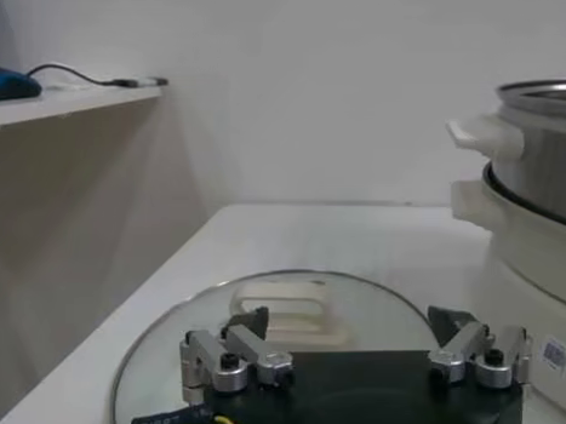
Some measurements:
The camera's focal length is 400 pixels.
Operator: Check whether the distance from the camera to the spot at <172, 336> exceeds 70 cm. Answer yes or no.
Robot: No
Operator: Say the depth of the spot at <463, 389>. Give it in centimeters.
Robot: Approx. 13.9 cm
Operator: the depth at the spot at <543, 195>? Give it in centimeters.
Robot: Approx. 24.2 cm
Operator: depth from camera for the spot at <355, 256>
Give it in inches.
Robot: Approx. 20.4 in
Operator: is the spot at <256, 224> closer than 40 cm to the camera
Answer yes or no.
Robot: No
